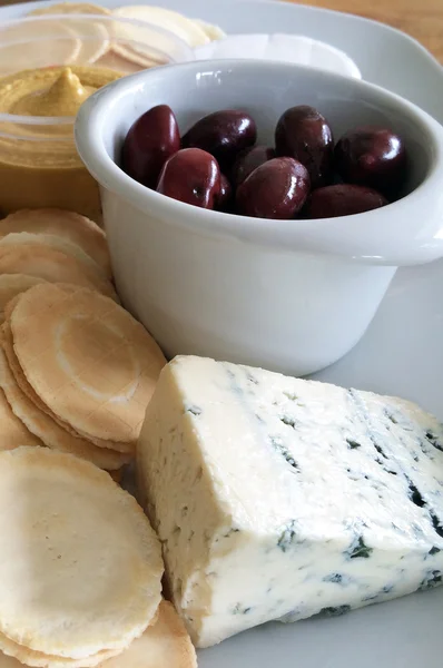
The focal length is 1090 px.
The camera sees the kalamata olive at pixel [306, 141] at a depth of 32 cm.
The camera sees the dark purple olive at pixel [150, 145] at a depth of 31 cm.
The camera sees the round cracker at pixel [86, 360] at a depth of 31 cm.
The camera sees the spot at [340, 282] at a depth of 30 cm.
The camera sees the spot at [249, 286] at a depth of 30 cm.
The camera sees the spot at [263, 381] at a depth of 29 cm.
